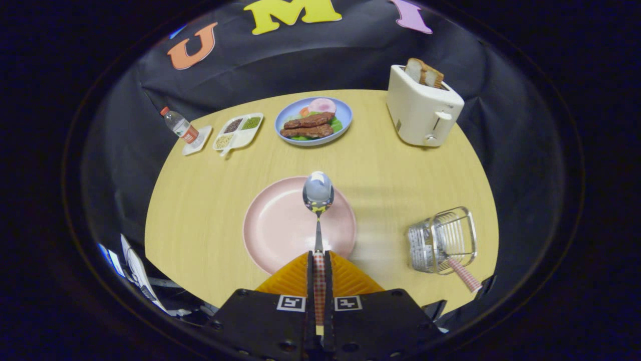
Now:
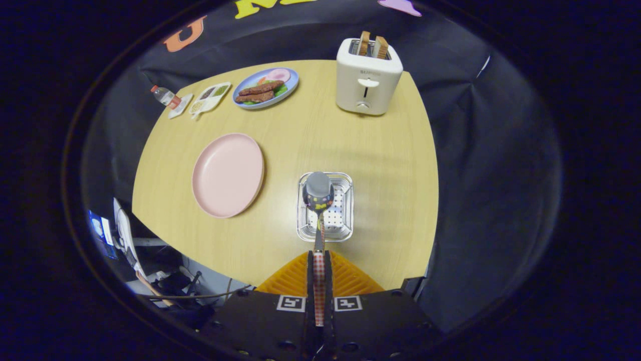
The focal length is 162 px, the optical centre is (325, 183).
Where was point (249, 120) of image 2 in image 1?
[306, 159]
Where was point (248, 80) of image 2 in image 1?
[287, 111]
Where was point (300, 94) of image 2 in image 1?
[357, 127]
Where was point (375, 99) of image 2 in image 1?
[442, 131]
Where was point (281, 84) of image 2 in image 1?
[332, 116]
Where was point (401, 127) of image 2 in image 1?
[456, 155]
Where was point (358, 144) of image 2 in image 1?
[433, 178]
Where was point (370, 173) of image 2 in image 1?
[450, 205]
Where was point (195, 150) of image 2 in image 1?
[233, 195]
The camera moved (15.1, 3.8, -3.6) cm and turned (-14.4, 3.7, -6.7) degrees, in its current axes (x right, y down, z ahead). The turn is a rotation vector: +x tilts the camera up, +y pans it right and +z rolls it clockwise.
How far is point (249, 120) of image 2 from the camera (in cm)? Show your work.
Same point in image 1: (306, 159)
Lens distortion: too large to triangulate
Depth: about 36.6 cm
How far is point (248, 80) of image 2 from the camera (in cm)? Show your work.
Same point in image 1: (287, 111)
Lens distortion: too large to triangulate
Depth: about 37.3 cm
